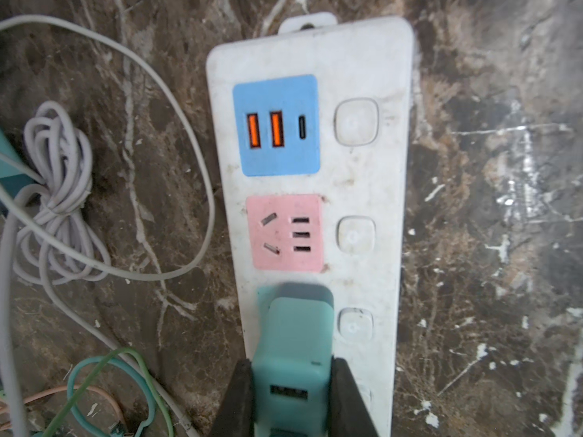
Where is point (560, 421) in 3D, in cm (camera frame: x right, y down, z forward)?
(15.0, 10.7, 14.7)

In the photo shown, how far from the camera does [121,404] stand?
0.234m

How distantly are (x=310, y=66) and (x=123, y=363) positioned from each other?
239 mm

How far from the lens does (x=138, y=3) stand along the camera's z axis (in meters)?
0.133

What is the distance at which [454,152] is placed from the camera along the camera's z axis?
0.397ft

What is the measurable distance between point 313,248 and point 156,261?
12.1 cm

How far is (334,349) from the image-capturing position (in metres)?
0.120

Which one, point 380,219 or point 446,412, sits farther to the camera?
point 446,412

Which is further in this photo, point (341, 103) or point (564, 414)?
point (564, 414)

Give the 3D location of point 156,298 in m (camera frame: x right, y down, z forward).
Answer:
(-0.096, 0.053, 0.188)

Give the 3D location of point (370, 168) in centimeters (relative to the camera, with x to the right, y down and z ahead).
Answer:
(3.0, -1.8, 10.1)

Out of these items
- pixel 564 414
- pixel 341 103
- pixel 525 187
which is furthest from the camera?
pixel 564 414

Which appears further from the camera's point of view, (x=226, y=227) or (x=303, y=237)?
(x=226, y=227)

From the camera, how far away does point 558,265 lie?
0.125 m

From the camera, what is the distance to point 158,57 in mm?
139

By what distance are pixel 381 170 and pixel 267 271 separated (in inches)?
2.46

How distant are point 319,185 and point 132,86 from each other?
12.1cm

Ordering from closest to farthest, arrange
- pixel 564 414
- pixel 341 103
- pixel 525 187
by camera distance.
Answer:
pixel 341 103, pixel 525 187, pixel 564 414

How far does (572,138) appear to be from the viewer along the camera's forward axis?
4.34 inches

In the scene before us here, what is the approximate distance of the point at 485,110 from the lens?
11.4 cm

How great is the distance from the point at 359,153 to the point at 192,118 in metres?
0.095

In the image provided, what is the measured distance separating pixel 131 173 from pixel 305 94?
0.406 feet

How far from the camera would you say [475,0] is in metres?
0.105
